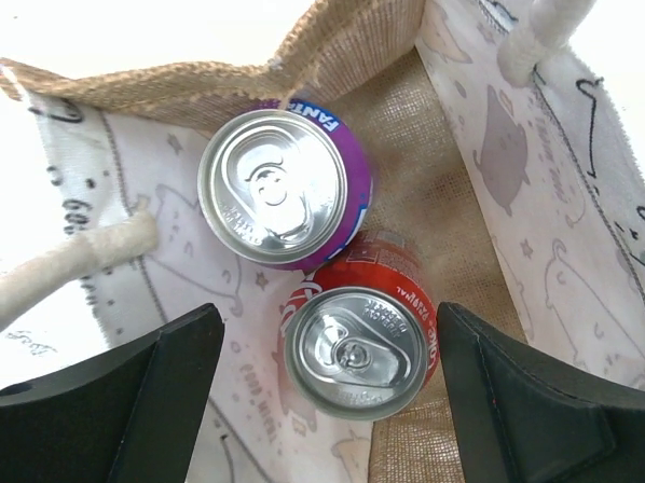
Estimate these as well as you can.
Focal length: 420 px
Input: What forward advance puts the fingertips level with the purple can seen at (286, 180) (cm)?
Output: 3.2 centimeters
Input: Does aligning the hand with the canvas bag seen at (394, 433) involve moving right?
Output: yes
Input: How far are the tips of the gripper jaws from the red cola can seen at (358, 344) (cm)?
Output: 1.6 centimeters
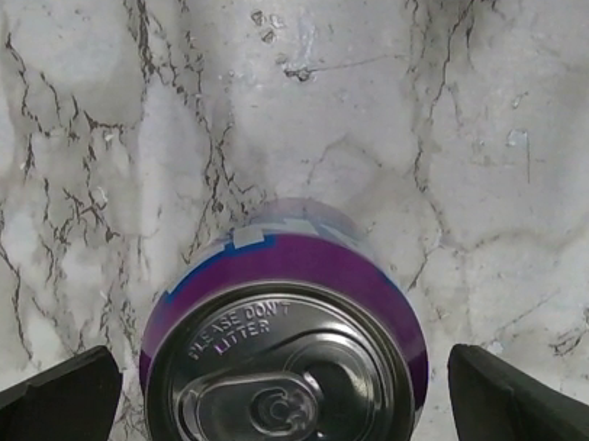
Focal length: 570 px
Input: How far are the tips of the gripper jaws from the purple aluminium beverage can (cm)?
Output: 3.9 centimeters
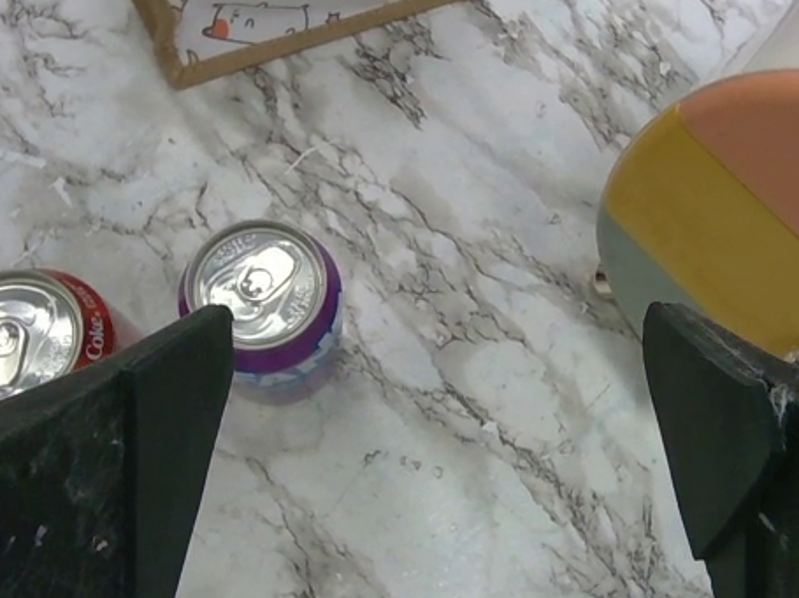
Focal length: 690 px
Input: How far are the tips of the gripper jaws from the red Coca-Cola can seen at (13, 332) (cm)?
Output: 18.9 centimeters
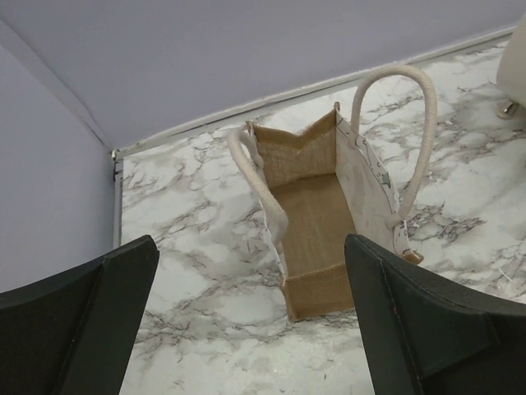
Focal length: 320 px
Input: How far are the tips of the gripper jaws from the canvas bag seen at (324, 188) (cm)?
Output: 38.1 centimeters
